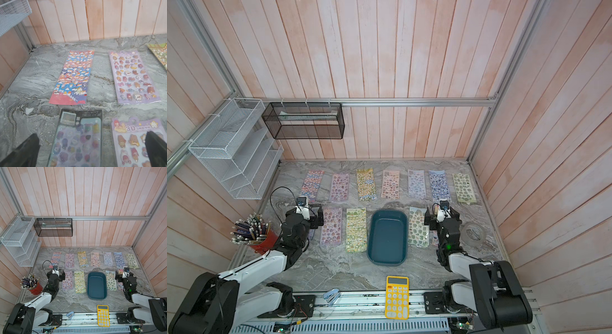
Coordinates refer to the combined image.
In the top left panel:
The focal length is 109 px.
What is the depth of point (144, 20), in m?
0.43
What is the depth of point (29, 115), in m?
0.26
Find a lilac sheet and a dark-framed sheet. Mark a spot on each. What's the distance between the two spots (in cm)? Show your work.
Lilac sheet: pixel (130, 145), depth: about 19.1 cm
Dark-framed sheet: pixel (77, 144), depth: about 20.1 cm
Gap across the image: about 9.3 cm
Depth gap = 20.1 - 19.1 = 1.0 cm
Straight-line distance = sqrt(gap across the image^2 + depth gap^2) = sqrt(9.3^2 + 1.0^2) = 9.4 cm
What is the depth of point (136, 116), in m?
0.22
